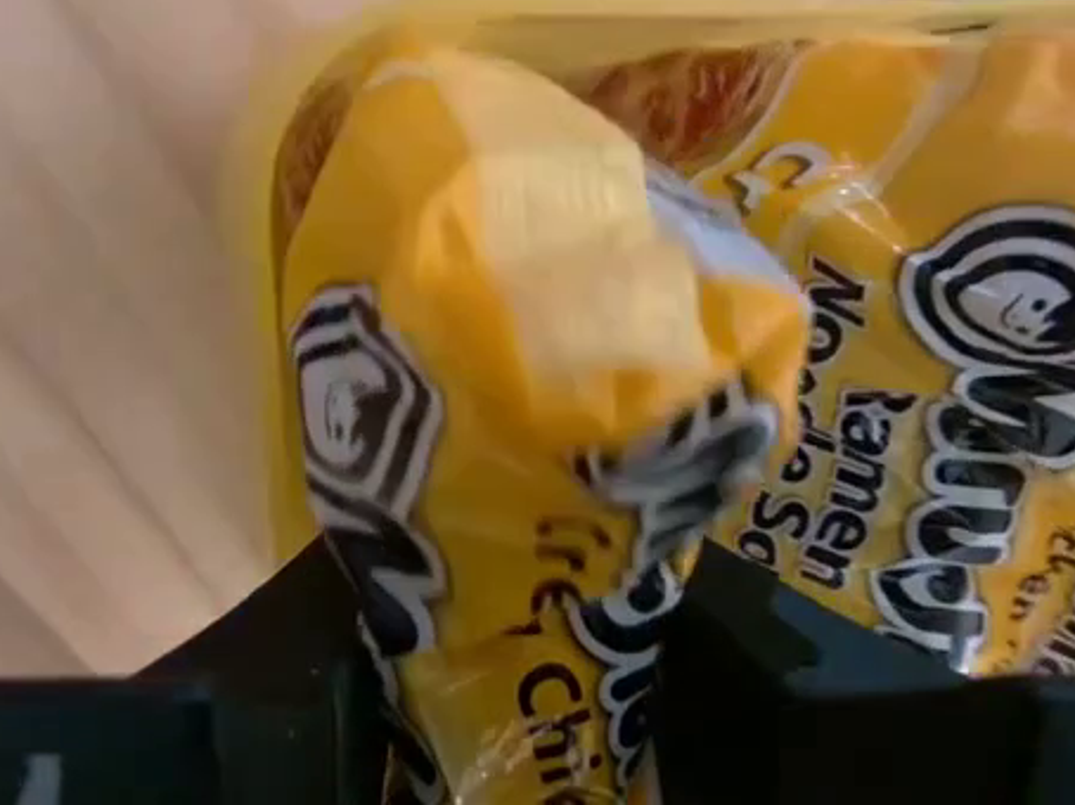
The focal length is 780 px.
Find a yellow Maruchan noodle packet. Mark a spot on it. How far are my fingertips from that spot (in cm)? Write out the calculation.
Where the fingertips would meet: pixel (509, 512), depth ~ 10.9 cm
Yellow Maruchan noodle packet: pixel (545, 327), depth ~ 5.8 cm
Ahead = object depth - fingertip depth = 5.8 - 10.9 = -5.1 cm
Right of the fingertips ~ -0.2 cm
Down from the fingertips ~ -2.3 cm
Distance = sqrt(ahead**2 + right**2 + down**2) = sqrt((-5.1)**2 + (-0.2)**2 + (-2.3)**2) = 5.6 cm
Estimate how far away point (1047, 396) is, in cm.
10.5
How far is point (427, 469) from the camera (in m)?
0.063
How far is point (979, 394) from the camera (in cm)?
10.6
